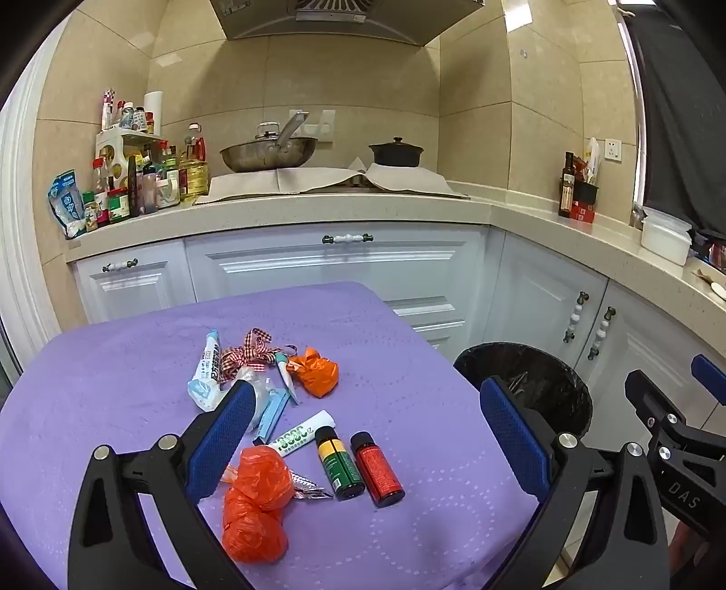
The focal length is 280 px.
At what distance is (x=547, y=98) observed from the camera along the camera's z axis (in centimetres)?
63.2

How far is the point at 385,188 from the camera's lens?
25.10 inches

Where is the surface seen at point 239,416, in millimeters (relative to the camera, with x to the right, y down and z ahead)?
(-48, 42, 90)

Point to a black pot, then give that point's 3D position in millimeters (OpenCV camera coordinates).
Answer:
(395, 152), at (95, -502, 815)

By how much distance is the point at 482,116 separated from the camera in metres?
0.783

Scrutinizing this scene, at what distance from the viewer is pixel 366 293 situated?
1.768 ft

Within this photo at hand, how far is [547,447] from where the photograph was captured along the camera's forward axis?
63 millimetres

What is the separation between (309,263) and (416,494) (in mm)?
557

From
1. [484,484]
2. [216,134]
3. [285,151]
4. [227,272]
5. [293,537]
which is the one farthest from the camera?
[216,134]

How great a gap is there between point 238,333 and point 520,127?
980 millimetres

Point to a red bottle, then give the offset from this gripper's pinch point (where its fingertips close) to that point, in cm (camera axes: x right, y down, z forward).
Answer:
(377, 469), offset (0.9, 9.6, 6.3)

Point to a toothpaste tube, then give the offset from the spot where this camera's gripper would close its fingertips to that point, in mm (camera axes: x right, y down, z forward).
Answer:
(206,372), offset (-186, 43, 148)

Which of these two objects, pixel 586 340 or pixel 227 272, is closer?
pixel 586 340

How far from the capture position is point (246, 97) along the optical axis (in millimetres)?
824

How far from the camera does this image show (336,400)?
287 mm

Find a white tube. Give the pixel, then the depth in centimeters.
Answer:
[301,433], 23.3 centimeters

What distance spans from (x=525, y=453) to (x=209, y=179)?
4.037 ft

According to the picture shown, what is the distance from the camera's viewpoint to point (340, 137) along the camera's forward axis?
3.309 feet

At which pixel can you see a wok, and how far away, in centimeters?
(267, 152), 65.2 centimeters

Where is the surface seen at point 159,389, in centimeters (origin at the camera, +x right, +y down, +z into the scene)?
(-26.3, 10.6, 26.8)

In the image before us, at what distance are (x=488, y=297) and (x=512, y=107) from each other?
0.641 m

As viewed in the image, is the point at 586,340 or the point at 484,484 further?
the point at 586,340

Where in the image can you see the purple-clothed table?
(113, 372)
